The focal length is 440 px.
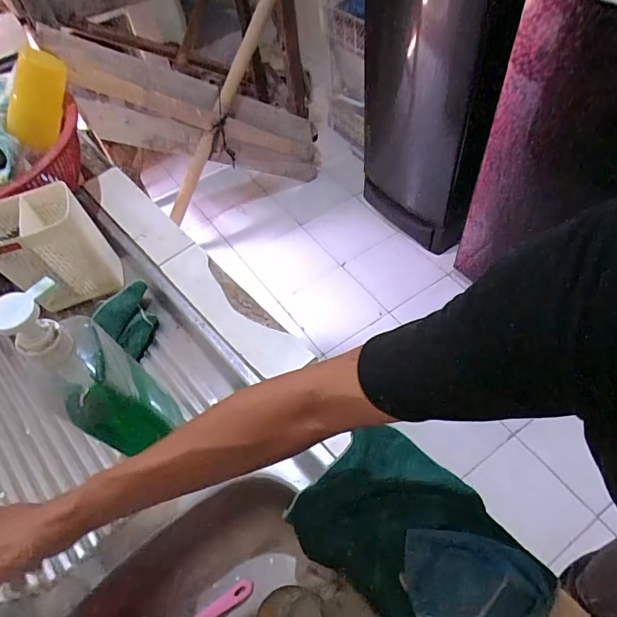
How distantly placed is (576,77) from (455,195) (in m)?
0.60

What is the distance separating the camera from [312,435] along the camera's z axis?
1.234ft

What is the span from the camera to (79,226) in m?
0.62

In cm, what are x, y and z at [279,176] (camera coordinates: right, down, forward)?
(-11.2, -52.2, 180.4)

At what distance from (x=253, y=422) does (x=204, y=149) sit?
4.417ft

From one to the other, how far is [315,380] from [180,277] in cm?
39.3

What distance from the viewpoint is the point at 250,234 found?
1772mm

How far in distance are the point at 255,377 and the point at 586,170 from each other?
1.02 m

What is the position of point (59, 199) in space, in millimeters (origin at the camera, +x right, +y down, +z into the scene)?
(-328, -143, 614)

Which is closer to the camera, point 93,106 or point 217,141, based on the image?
point 93,106

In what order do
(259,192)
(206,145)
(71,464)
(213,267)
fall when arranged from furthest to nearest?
1. (259,192)
2. (206,145)
3. (213,267)
4. (71,464)

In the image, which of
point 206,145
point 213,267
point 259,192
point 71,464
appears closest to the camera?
point 71,464

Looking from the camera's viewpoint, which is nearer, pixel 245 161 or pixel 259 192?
pixel 245 161

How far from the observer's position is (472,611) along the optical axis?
381 mm

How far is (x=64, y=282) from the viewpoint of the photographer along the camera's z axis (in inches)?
25.34

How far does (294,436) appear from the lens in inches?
14.76

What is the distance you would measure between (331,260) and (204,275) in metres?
1.05

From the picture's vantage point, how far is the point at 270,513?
0.60 meters

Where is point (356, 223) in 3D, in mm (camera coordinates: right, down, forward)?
(193, -336, 1768)

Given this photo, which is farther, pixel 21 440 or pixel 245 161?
pixel 245 161

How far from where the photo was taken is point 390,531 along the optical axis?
1.480 feet

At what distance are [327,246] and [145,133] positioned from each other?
2.307 ft

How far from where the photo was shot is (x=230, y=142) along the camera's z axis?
1592mm
